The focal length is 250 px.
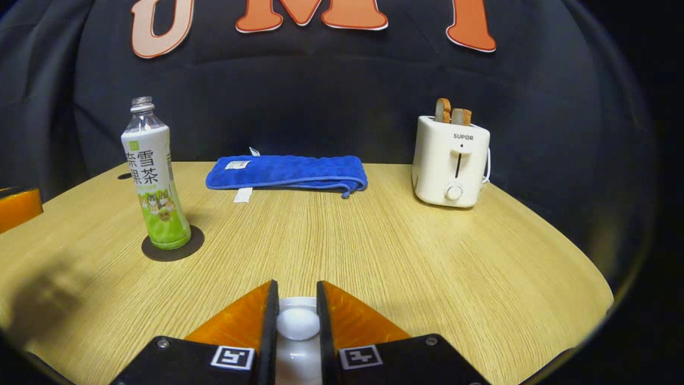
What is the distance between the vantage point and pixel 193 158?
629mm

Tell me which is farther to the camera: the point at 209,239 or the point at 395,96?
the point at 395,96

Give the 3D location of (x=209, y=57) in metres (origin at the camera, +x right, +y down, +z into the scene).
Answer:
(-0.335, -0.414, 0.478)

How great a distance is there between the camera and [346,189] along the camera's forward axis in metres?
0.500

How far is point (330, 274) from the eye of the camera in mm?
262

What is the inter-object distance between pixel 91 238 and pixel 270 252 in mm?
311

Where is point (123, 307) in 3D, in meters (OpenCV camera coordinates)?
(-0.211, 0.143, 0.141)

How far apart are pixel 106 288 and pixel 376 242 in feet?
1.189

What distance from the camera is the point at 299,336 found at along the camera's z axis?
3.96 inches

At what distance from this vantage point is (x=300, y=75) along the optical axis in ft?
1.776

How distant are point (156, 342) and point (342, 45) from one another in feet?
2.191

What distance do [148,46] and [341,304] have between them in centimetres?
84.6

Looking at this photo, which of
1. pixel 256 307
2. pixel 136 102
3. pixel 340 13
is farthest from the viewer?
pixel 340 13

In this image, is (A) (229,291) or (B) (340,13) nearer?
(A) (229,291)

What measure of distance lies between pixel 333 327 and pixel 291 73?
0.614 m

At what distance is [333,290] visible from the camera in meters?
0.138

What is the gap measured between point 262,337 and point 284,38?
2.146 feet

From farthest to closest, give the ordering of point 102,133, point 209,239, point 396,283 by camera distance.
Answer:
point 102,133
point 209,239
point 396,283

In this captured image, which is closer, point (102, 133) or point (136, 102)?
point (136, 102)

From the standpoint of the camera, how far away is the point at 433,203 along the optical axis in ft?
1.488

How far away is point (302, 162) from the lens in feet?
1.894

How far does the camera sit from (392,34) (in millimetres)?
492

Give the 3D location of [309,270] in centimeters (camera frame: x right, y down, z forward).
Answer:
(-3.4, 10.3, 26.6)
